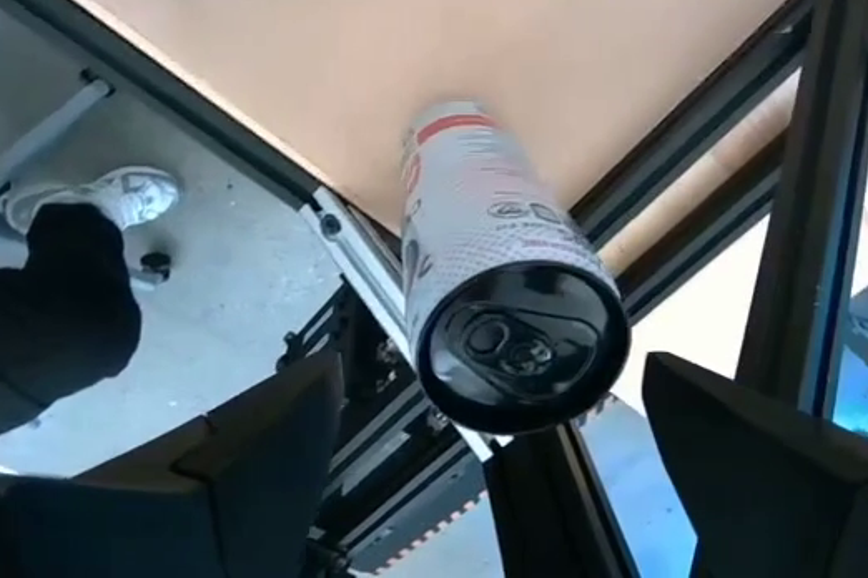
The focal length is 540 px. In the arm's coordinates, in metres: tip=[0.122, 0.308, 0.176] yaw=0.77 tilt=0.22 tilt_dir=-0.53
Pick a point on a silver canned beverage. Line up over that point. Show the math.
Silver canned beverage: at (517, 329)
Spot straight below the gripper: (482, 304)
Gap right in the image ≈ 0.009 m
Gap up in the image ≈ -0.007 m
Image right, in the arm's axes = (cos(yaw), sin(yaw)) = (cos(0.77), sin(0.77)) = (0.718, 0.696)
Image up, in the arm's axes = (-sin(yaw), cos(yaw)) = (-0.696, 0.718)
Move = gap right × image right + gap up × image up = 0.009 × (0.718, 0.696) + (-0.007) × (-0.696, 0.718) = (0.011, 0.001) m
New position = tip + move = (0.122, 0.308) + (0.011, 0.001) = (0.133, 0.309) m
Length of the move = √(0.011² + 0.001²) = 0.011 m
Lined up already (within 0.02 m)? 0.011 < 0.02, so yes
